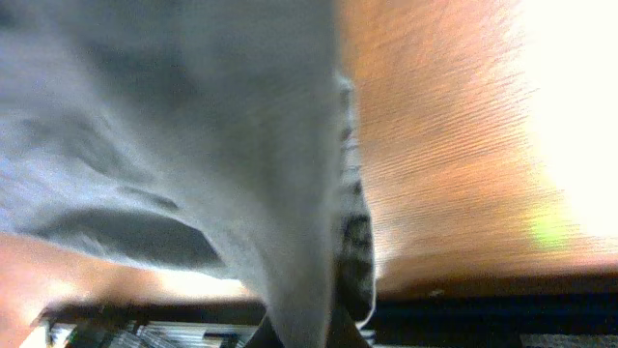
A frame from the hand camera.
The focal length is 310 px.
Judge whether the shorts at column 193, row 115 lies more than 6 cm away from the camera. yes
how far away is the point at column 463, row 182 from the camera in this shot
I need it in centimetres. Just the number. 12.1
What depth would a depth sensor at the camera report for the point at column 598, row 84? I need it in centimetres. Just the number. 8.7
